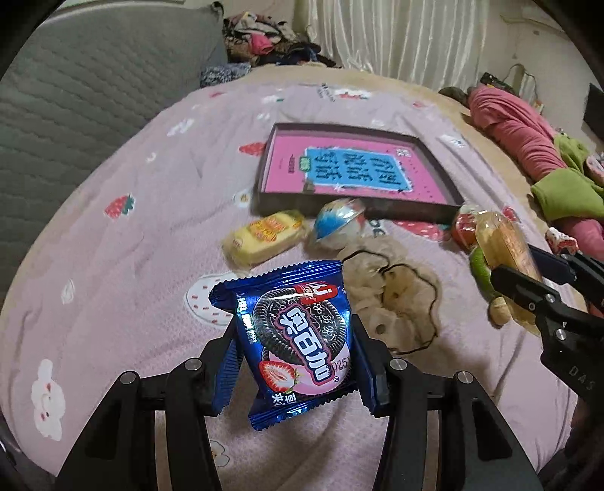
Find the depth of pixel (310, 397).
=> 0.085 m.
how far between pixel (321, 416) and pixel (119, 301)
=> 0.230 m.
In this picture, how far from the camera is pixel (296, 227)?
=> 0.253 m.
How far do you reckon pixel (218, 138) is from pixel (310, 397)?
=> 0.477 m.
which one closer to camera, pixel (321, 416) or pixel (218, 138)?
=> Pixel (321, 416).
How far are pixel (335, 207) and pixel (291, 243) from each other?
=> 0.060 m.
